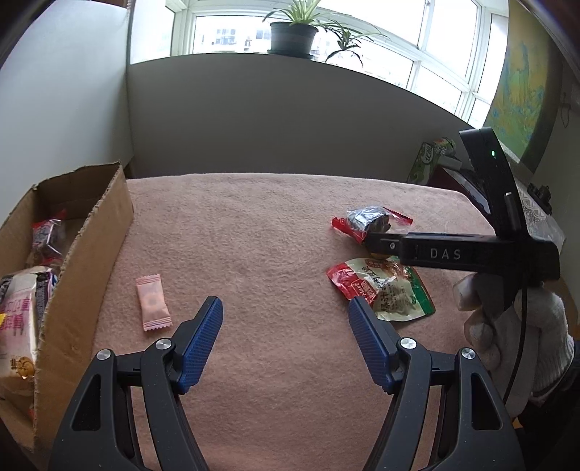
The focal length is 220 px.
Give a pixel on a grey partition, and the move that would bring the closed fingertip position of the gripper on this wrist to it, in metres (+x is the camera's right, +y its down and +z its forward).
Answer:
(290, 120), offset (0.015, -0.414, 0.496)

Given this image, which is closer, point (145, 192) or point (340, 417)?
point (340, 417)

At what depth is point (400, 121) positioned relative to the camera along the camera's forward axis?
26.62 inches

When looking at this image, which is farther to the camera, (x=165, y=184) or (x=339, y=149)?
(x=339, y=149)

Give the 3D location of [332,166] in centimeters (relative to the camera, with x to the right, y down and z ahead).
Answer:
(17.3, -27.6, 77.8)

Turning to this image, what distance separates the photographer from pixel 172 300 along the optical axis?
149mm

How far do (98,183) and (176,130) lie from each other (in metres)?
0.502

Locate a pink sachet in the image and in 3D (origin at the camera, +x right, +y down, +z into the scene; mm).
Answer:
(152,303), at (-98, 46, 139)

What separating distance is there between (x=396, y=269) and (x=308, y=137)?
0.612 meters

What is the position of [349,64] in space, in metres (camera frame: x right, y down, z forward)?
(0.425, -1.169, 1.091)

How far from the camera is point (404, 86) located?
3.955 ft

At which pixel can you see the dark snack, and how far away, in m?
(366, 219), 0.199 m

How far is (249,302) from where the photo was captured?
0.526ft

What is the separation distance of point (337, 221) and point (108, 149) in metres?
0.590

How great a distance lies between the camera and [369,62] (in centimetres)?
106.8

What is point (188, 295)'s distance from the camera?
0.508ft

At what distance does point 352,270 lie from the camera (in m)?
0.187

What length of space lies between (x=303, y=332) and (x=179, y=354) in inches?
3.93

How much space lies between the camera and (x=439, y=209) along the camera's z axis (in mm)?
316

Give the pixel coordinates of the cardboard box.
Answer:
[87, 232]

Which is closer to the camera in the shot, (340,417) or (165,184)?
(340,417)
